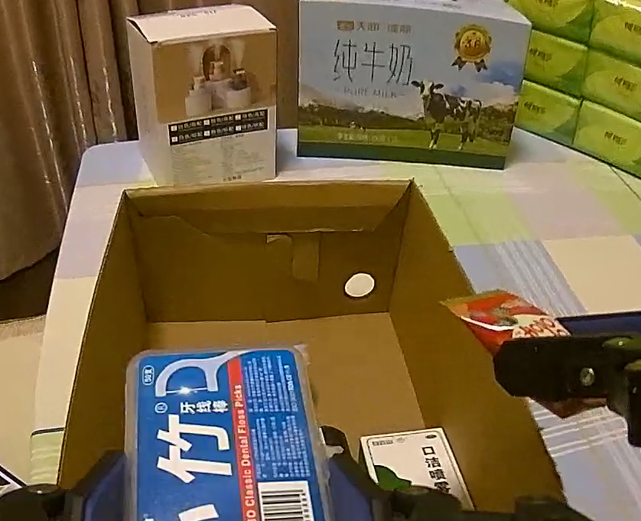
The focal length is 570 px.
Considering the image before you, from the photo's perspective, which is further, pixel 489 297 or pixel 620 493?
pixel 620 493

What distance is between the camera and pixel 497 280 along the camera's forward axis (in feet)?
1.787

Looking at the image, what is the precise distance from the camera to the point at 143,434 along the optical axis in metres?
0.138

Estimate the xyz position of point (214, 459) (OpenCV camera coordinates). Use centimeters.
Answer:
(-2.6, 5.0, 13.6)

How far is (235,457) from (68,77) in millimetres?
1478

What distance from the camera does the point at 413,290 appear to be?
0.422m

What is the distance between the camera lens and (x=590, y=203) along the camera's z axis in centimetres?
68.1

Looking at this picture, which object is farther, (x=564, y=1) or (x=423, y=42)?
(x=564, y=1)

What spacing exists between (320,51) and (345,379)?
1.256ft

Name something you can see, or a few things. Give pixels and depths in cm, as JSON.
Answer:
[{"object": "white mouth-spray box", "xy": [413, 470], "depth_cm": 32.6}, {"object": "pure-milk carton", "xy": [409, 76], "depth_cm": 64.8}, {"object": "white product box", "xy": [203, 92], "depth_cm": 55.8}, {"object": "blue floss-pick box", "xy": [233, 474], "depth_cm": 13.3}, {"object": "open cardboard box", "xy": [168, 237], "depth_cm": 41.4}, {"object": "packet", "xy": [505, 310], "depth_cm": 20.0}]

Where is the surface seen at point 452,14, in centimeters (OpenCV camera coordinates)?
(15.7, -28.1, 60.2)

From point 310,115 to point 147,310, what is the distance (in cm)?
33.6

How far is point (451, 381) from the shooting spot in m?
0.352

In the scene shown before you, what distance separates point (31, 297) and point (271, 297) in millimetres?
1394

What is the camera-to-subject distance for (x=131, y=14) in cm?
131.4

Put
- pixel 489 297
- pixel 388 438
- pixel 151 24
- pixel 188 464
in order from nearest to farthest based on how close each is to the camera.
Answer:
1. pixel 188 464
2. pixel 489 297
3. pixel 388 438
4. pixel 151 24

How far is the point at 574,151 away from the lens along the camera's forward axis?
797 mm

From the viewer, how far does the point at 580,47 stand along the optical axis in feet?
2.323
